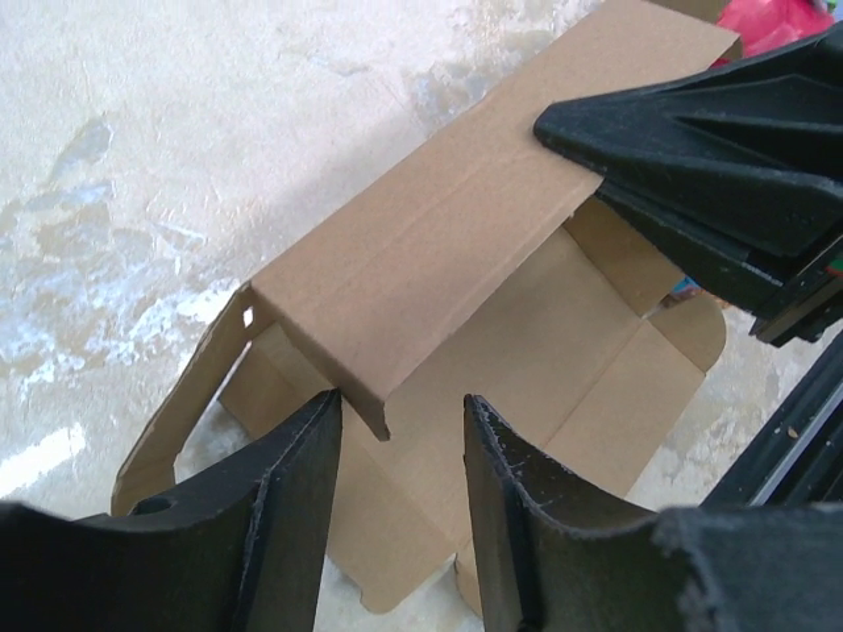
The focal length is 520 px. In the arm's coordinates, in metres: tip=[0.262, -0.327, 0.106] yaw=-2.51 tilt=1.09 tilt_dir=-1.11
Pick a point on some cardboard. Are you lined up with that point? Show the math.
Cardboard: at (443, 289)
Going straight down, the gripper lands at: (345, 417)
Offset right in the picture ≈ 0.004 m
Offset up in the picture ≈ 0.028 m
Picture right, in the arm's axes = (cos(yaw), sin(yaw)) = (cos(-2.51), sin(-2.51)) = (-0.807, -0.590)
Picture up, in the arm's axes = (-sin(yaw), cos(yaw)) = (0.590, -0.807)
Move = offset right × picture right + offset up × picture up = 0.004 × (-0.807, -0.590) + 0.028 × (0.590, -0.807) = (0.013, -0.025) m
Goal = tip + move = (0.262, -0.327) + (0.013, -0.025) = (0.275, -0.352) m
Distance to move = √(0.013² + (-0.025)²) = 0.028 m
Lined up (within 0.02 m)? 0.028 ≥ 0.02, so no
